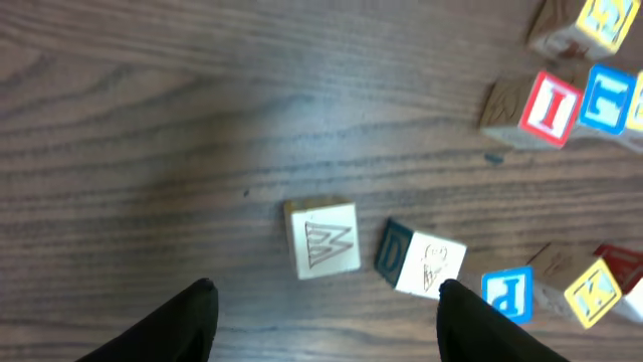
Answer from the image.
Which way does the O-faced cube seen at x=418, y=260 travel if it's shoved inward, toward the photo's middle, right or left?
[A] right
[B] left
B

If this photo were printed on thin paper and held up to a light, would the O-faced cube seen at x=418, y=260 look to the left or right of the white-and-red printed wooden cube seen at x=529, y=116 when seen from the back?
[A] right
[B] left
A

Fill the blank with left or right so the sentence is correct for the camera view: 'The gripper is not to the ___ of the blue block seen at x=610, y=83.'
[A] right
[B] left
A

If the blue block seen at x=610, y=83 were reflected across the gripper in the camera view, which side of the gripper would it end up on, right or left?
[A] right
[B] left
B

